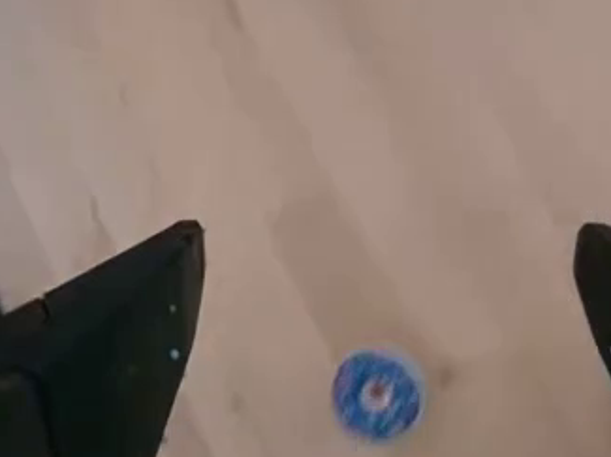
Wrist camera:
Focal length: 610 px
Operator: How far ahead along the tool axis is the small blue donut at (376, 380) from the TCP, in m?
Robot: 0.161
